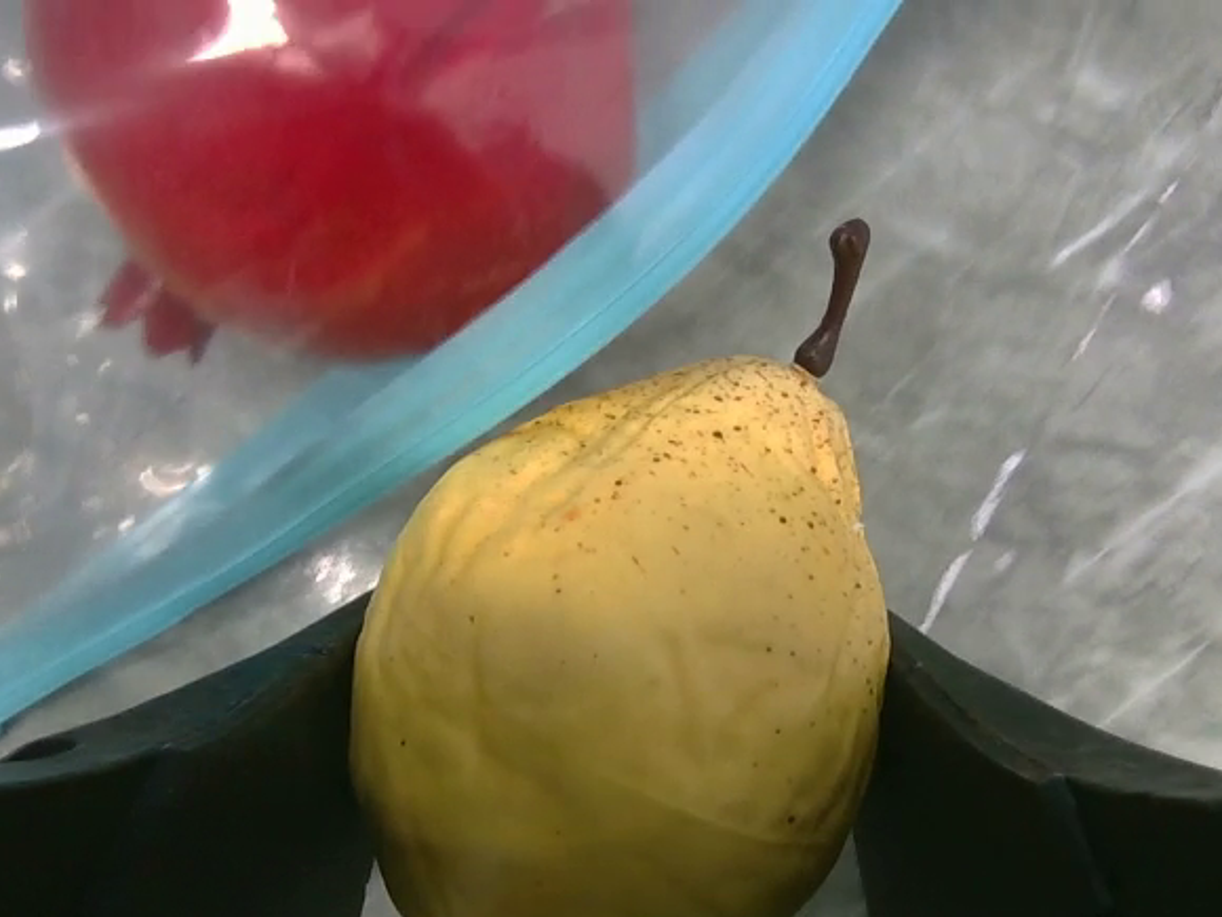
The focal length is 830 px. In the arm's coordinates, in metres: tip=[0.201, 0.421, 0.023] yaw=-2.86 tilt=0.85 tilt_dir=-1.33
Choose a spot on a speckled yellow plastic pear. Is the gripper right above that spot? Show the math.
Speckled yellow plastic pear: at (622, 612)
Spot straight below the gripper: (618, 604)
Offset right in the image ≈ 0.000 m
Offset up in the image ≈ 0.008 m
Image right, in the arm's axes = (cos(yaw), sin(yaw)) = (cos(-2.86), sin(-2.86)) = (-0.961, -0.278)
Image up, in the arm's axes = (-sin(yaw), cos(yaw)) = (0.278, -0.961)
Move = offset right × image right + offset up × image up = 0.000 × (-0.961, -0.278) + 0.008 × (0.278, -0.961) = (0.002, -0.008) m
Goal = tip + move = (0.201, 0.421) + (0.002, -0.008) = (0.203, 0.413) m
Length of the move = √(0.002² + (-0.008)²) = 0.008 m
Lined up (within 0.02 m)? 0.008 < 0.02, so yes
